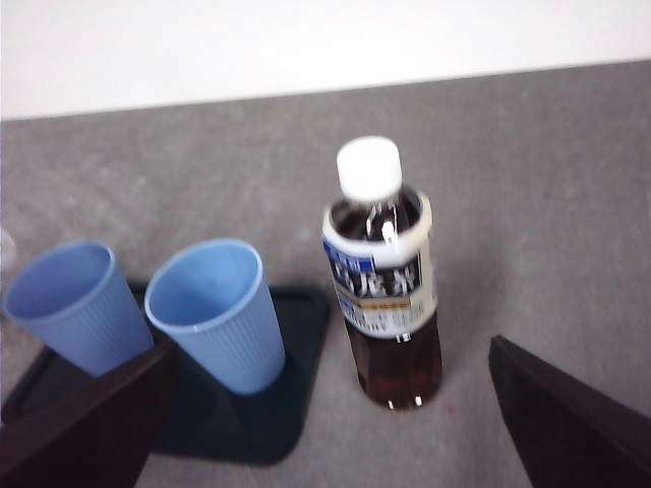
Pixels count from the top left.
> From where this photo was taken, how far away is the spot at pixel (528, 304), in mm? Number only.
377
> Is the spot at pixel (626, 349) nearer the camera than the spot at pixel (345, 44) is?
Yep.
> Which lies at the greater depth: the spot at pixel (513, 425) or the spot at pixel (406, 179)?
spot at pixel (406, 179)
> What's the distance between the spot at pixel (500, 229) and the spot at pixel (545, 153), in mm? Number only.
132
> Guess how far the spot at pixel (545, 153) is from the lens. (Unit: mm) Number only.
509
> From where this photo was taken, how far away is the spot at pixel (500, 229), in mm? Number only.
442
